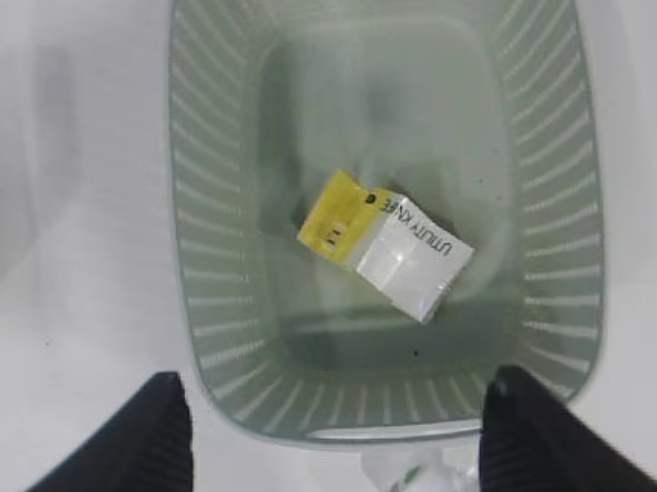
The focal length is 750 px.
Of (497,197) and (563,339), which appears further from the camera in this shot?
(497,197)

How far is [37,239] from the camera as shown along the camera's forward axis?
0.373 m

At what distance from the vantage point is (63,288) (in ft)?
1.214

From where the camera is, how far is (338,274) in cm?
36.0

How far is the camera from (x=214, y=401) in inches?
10.70

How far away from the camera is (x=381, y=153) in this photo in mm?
364

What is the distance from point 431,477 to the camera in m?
0.320

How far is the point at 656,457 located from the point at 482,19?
217 mm

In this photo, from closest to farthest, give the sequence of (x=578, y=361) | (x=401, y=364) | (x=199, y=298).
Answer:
(x=578, y=361), (x=199, y=298), (x=401, y=364)

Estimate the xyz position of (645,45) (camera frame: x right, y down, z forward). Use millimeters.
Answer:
(152, -97, 359)

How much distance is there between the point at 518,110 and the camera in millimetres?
336

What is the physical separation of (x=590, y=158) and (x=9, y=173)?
275 millimetres

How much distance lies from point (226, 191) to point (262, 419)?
111 millimetres

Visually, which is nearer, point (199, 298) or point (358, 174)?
point (199, 298)

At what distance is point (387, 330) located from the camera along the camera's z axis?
0.355 meters

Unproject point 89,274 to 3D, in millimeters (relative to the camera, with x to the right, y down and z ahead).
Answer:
(-117, 14, 370)

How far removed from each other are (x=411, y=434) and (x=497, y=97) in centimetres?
17.4

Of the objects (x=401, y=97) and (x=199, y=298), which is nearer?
(x=199, y=298)

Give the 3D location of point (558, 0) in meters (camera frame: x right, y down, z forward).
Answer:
(0.089, -0.095, 0.288)

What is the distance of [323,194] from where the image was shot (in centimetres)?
33.9

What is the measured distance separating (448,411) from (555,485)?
198mm

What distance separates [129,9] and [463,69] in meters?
0.171

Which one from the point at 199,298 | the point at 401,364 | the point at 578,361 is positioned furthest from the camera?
the point at 401,364
